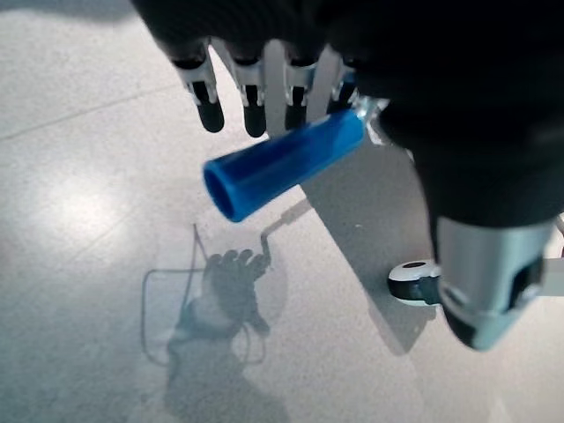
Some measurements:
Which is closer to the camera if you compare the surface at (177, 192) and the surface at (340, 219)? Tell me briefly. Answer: The surface at (177, 192) is closest.
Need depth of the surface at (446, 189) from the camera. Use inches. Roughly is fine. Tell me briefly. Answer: The surface at (446, 189) sits about 4 in away.
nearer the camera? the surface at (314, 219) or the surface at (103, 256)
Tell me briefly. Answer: The surface at (103, 256).
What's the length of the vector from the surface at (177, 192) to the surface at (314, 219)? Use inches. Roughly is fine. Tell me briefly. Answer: Approximately 9 in.
